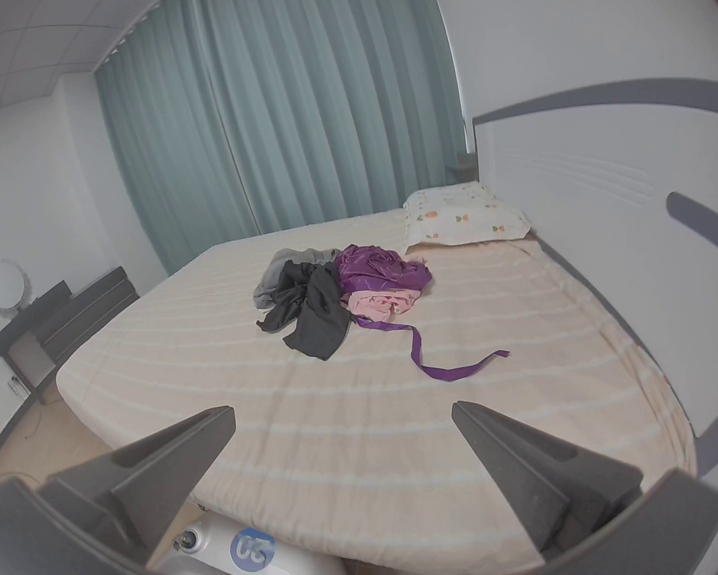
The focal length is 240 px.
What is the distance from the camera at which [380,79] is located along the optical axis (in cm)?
125.1

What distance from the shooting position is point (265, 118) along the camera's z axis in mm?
1442

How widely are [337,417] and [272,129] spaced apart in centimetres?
187.0

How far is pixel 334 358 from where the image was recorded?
47.3cm

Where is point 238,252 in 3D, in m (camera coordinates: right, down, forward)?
(-0.743, -0.218, 1.355)

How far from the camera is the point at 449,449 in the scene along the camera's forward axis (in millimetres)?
276

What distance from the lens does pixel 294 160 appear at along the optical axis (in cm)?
159.8

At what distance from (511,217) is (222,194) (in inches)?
82.42

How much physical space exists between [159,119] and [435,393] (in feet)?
9.204

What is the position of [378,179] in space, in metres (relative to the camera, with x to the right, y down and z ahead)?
(0.149, -0.762, 1.616)

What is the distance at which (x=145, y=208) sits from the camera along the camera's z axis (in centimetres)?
198.2

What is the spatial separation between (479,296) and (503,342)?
152mm

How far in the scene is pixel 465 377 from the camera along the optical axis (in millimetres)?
370

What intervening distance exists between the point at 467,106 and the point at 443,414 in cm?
162.9

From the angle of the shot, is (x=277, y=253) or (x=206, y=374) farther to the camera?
(x=277, y=253)

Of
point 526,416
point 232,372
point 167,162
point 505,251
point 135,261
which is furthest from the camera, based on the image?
point 135,261

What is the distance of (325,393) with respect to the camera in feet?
1.316

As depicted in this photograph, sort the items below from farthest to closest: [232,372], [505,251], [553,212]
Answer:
[505,251] > [553,212] > [232,372]

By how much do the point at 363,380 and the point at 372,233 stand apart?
798 mm

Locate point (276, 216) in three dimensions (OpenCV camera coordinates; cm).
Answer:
(-67.0, -59.0, 185.2)

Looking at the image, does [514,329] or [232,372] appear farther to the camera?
[232,372]

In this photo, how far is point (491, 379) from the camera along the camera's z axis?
0.353 meters
